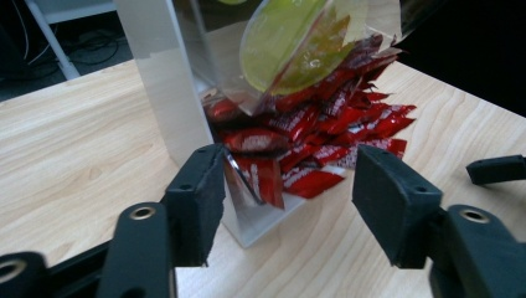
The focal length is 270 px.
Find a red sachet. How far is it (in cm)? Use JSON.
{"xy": [259, 169], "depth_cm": 14.3}
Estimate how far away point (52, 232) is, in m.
0.214
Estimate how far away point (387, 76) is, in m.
0.381
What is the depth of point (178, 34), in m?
0.116
